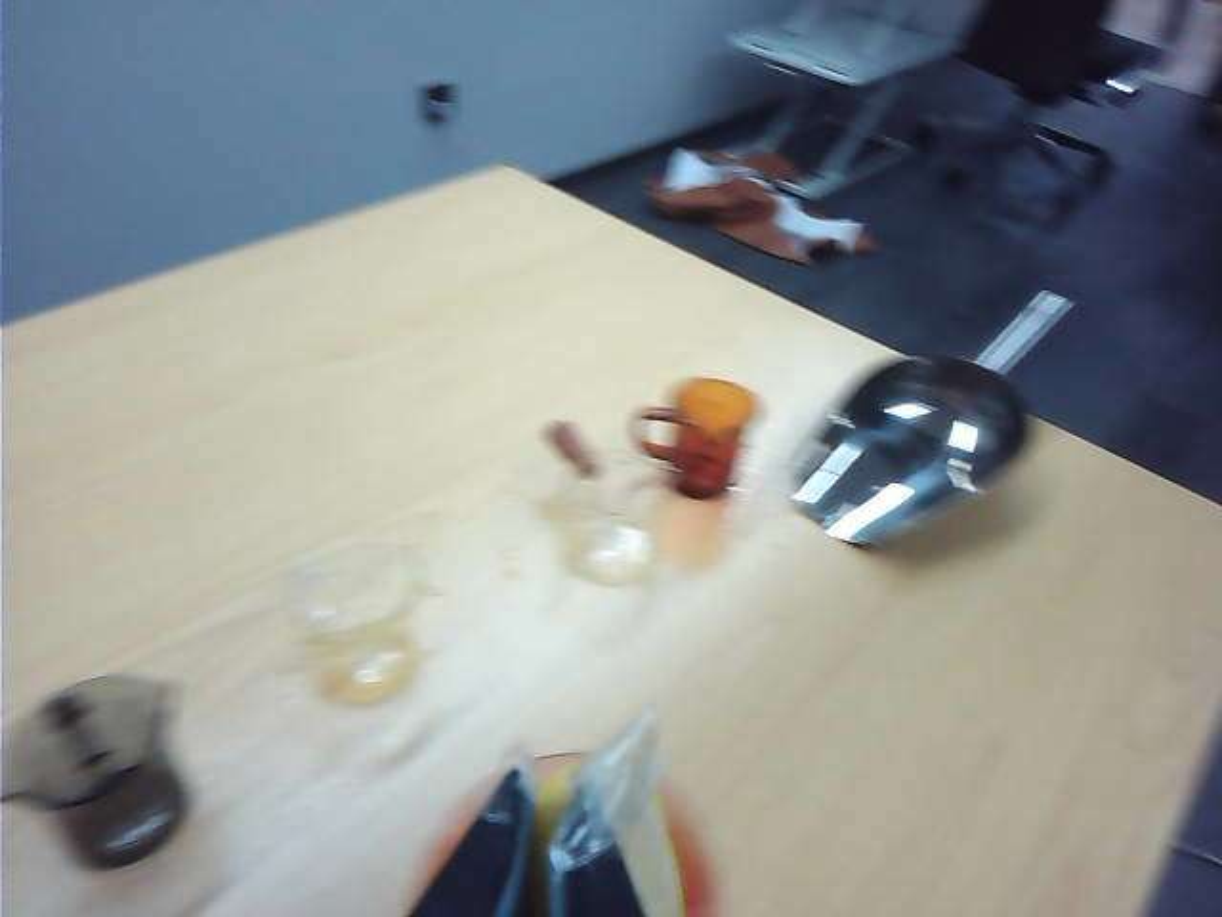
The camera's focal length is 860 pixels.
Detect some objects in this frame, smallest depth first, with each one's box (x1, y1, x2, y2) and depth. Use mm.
clear glass cup: [286, 541, 424, 703]; 483 mm
clear glass cup: [561, 451, 664, 585]; 534 mm
amber glass mug: [634, 378, 756, 499]; 562 mm
metal scoop: [792, 290, 1073, 544]; 605 mm
brown and white cloth: [649, 149, 873, 264]; 2655 mm

